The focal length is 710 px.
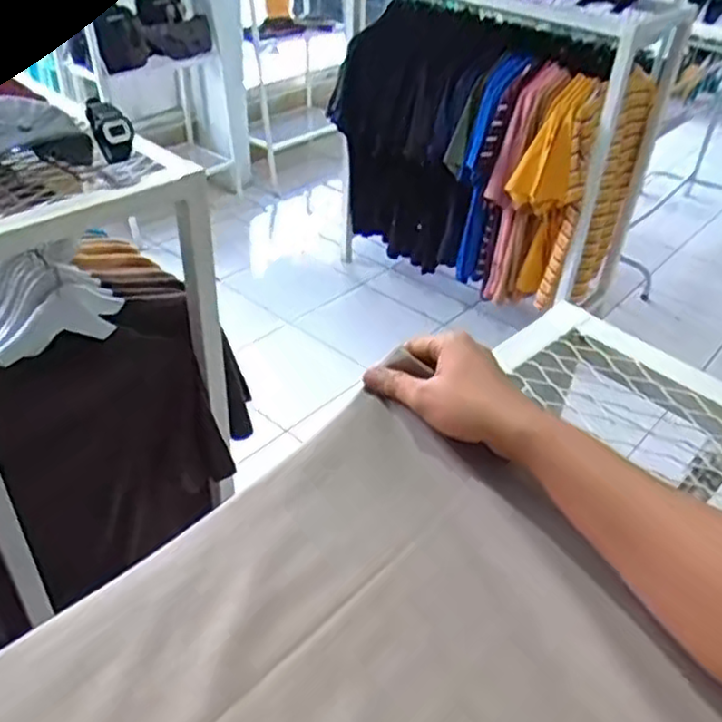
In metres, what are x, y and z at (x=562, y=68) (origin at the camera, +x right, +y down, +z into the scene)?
(0.525, -0.761, 1.839)

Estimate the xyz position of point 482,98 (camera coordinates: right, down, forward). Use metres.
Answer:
(0.345, -0.749, 2.015)

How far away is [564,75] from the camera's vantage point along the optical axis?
1.847m

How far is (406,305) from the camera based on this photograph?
8.934 feet

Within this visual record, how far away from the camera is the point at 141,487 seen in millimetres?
1106

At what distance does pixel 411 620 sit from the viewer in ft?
1.401

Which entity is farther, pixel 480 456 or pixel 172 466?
pixel 172 466

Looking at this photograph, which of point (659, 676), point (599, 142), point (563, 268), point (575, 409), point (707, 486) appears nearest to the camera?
point (659, 676)

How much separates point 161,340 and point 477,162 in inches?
51.92

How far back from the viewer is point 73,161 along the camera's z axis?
90.5cm

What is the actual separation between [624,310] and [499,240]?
0.664 m

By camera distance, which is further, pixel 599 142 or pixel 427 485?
pixel 599 142

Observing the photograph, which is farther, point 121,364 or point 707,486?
point 121,364

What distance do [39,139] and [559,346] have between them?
615 mm

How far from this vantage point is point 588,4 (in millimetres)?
1808

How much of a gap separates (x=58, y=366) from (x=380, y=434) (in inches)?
23.90

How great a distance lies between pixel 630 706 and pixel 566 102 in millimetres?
1750

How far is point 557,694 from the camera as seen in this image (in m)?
0.394

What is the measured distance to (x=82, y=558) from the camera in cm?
106.5

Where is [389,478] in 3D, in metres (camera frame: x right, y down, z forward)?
(0.020, 0.083, 0.497)

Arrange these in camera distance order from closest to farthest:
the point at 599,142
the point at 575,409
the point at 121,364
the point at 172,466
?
the point at 575,409 → the point at 121,364 → the point at 172,466 → the point at 599,142

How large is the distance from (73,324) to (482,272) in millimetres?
1637

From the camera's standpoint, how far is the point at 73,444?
1003 mm
